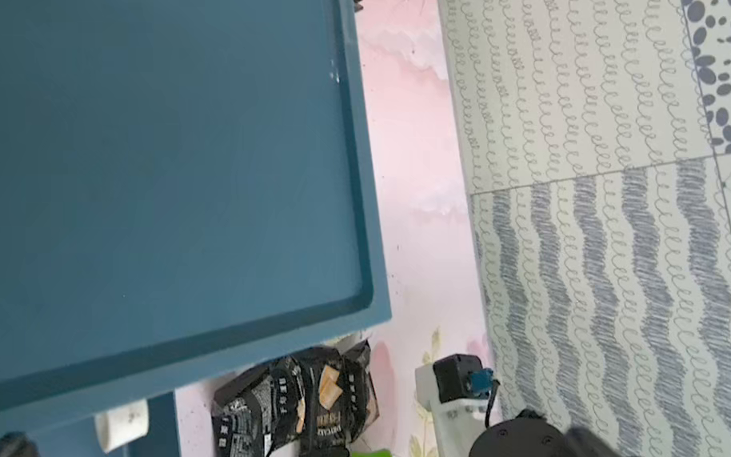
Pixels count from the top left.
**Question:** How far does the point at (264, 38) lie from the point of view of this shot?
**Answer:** 17.2 centimeters

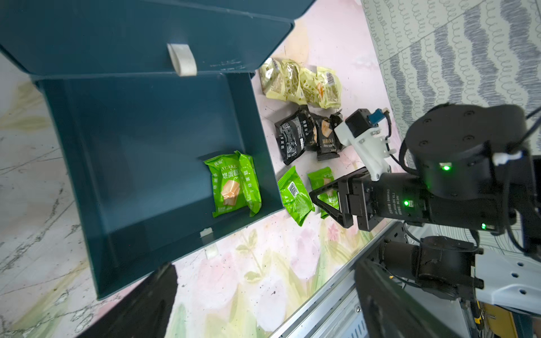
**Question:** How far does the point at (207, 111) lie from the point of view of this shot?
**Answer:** 26.6 centimeters

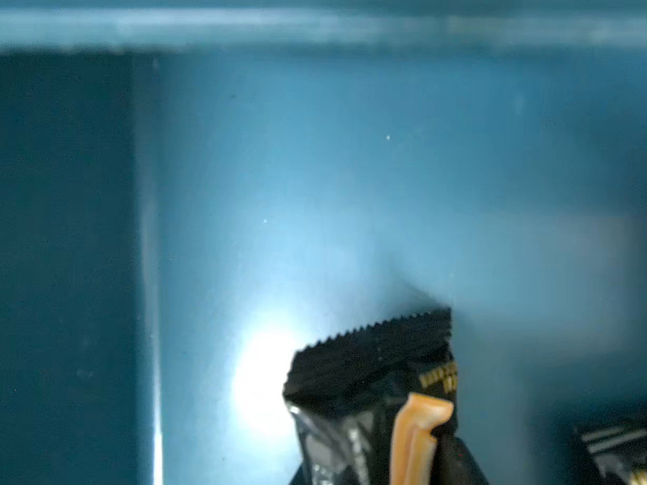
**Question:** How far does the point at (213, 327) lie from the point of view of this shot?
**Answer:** 11.0 centimeters

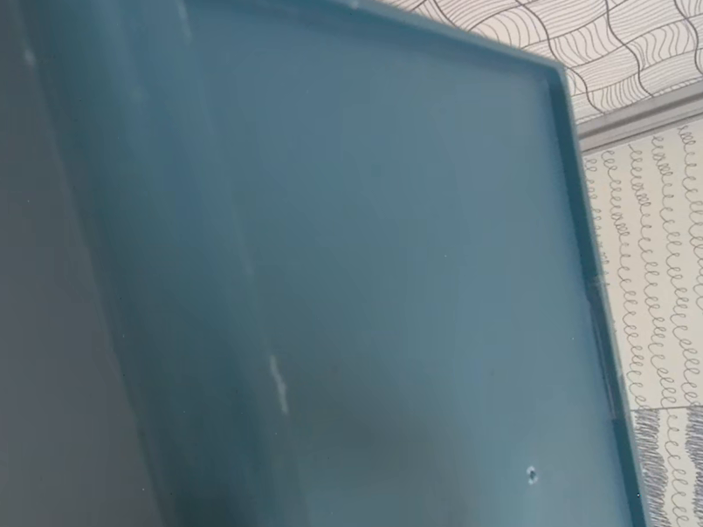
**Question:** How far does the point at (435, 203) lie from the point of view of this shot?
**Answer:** 12.9 centimeters

